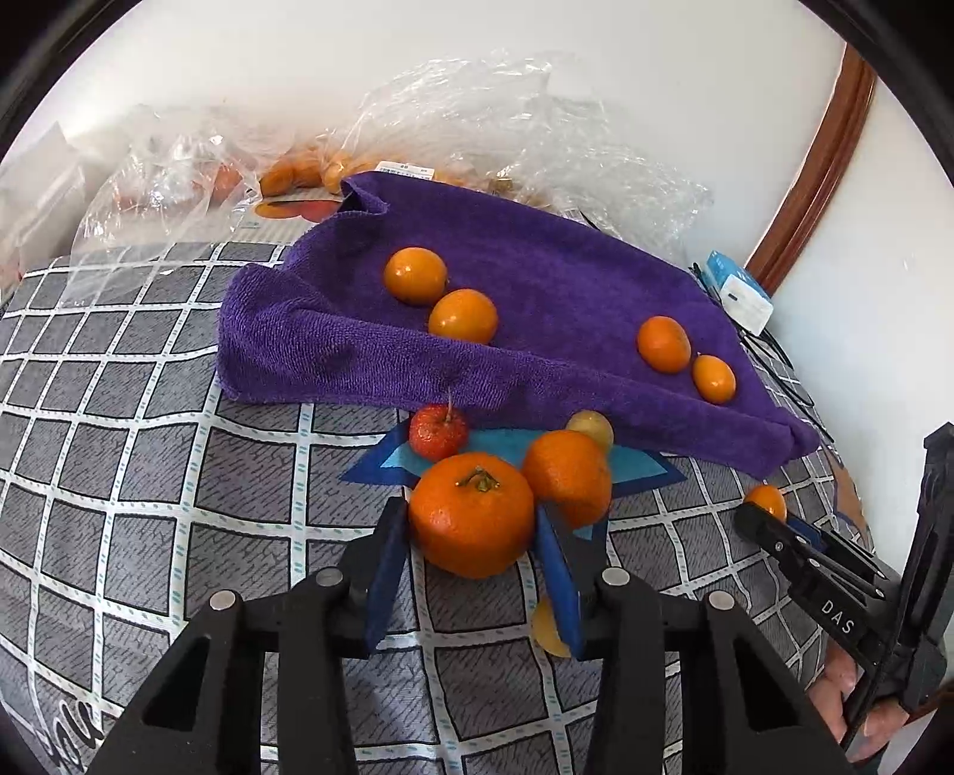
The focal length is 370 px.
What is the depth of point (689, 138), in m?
0.336
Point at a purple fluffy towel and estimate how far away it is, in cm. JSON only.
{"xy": [313, 329], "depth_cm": 12.2}
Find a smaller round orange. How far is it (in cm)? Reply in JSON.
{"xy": [714, 378], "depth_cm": 22.0}
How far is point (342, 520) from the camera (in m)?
0.120
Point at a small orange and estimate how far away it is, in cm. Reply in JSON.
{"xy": [465, 316], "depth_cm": 16.3}
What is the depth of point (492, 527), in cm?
10.2
